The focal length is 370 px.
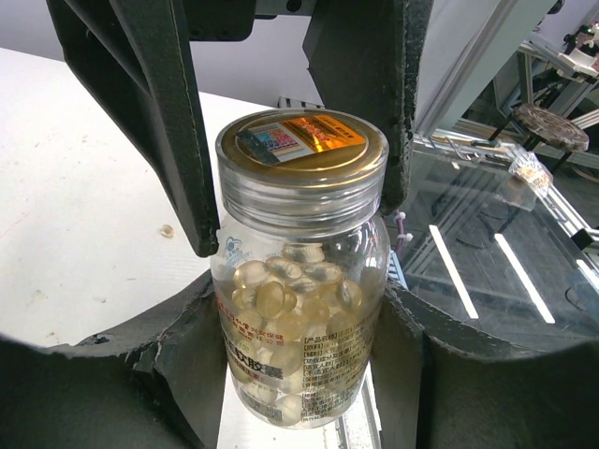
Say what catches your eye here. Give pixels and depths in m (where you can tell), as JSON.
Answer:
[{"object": "clear jar", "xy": [300, 365]}, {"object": "gold lid", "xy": [302, 142], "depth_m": 0.079}]

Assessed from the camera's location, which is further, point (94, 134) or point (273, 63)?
point (273, 63)

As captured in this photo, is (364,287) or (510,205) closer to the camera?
(364,287)

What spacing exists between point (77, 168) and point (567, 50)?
2.288 metres

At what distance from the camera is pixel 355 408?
31.4 cm

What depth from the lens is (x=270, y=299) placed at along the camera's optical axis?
87 mm

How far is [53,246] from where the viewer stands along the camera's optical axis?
33.1 centimetres

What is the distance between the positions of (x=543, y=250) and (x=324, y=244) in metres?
0.625

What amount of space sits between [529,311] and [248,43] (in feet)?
1.881

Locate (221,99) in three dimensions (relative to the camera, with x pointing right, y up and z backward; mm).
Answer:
(-128, 210, -596)

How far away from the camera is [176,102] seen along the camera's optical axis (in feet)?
0.242

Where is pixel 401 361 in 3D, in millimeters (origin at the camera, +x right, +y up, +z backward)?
(24, -32, -87)

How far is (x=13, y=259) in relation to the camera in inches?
12.26

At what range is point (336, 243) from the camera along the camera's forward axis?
82 mm

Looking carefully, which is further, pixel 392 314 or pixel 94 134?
pixel 94 134

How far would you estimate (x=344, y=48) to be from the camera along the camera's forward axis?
11.5 cm

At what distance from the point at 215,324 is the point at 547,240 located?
65.6 cm

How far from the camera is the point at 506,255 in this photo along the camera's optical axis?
1.760 ft
